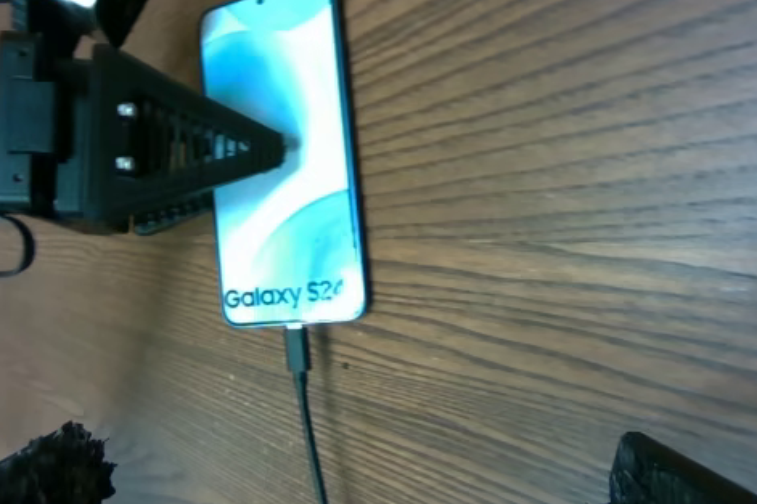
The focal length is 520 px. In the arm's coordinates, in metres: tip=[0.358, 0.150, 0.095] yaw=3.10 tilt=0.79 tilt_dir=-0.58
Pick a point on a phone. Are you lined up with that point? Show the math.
Phone: at (290, 236)
Where the gripper would land, going straight down: (570, 358)
Gap right in the picture ≈ -0.129 m
Gap up in the picture ≈ 0.040 m
Picture right, in the arm's axes = (cos(yaw), sin(yaw)) = (cos(3.10), sin(3.10)) = (-0.999, 0.042)
Picture up, in the arm's axes = (-sin(yaw), cos(yaw)) = (-0.042, -0.999)
Move = gap right * picture right + gap up * picture up = -0.129 * (-0.999, 0.042) + 0.040 * (-0.042, -0.999) = (0.127, -0.045) m
Target = tip + move = (0.358, 0.150) + (0.127, -0.045) = (0.485, 0.105) m
Distance to move = sqrt(0.127^2 + (-0.045)^2) = 0.135 m
Lined up (within 0.02 m)? 0.135 >= 0.02, so no
